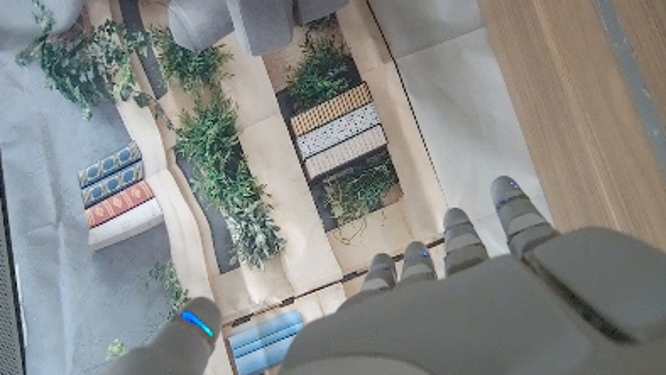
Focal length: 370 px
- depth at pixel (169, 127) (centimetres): 61
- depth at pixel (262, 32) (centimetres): 57
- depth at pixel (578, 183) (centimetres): 36
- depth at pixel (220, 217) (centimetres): 60
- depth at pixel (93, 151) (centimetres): 68
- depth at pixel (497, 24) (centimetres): 47
